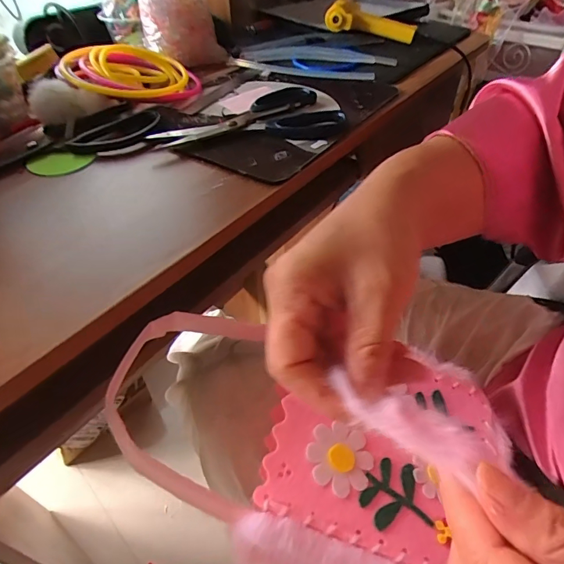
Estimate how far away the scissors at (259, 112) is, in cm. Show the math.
Edge pixels: (147, 137), (339, 111)
Real size across the view ≈ 19.2 cm
Size in the image = sqrt((339 - 147)^2 + (137 - 111)^2) = 194 px
Focal length ≈ 410 px
Distance from the camera = focal length * real size / size in the image = 410 * 19.2 / 194 = 40.6 cm
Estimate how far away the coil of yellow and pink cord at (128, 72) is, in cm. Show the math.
Edge pixels: (58, 62), (201, 85)
Real size across the view ≈ 16.0 cm
Size in the image = sqrt((201 - 58)^2 + (85 - 62)^2) = 145 px
Distance from the camera = focal length * real size / size in the image = 410 * 16.0 / 145 = 45.2 cm
